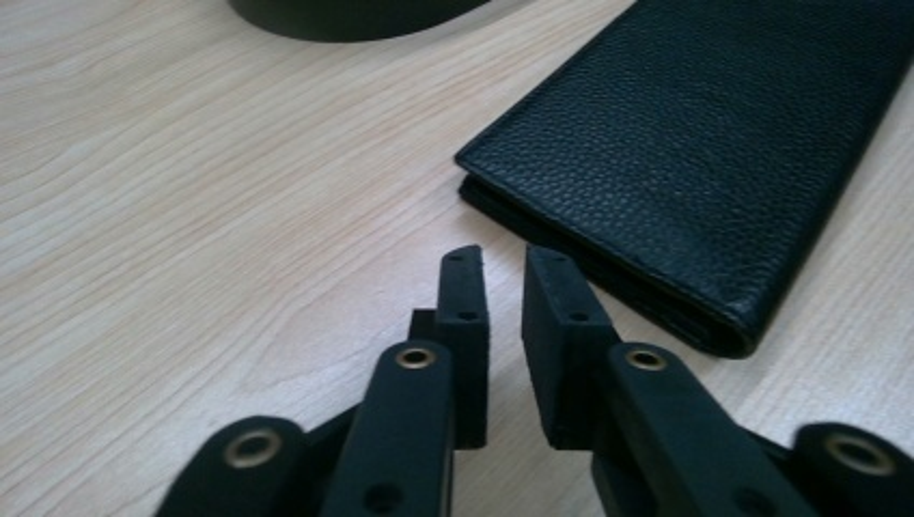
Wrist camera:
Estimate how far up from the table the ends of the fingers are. Roughly 21 mm
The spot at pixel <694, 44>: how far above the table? Roughly 18 mm
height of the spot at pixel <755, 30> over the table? Roughly 19 mm
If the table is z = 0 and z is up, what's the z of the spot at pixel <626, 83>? Roughly 17 mm
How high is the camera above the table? Roughly 120 mm
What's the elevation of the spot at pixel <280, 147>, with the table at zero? Roughly 0 mm
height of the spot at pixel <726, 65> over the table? Roughly 18 mm
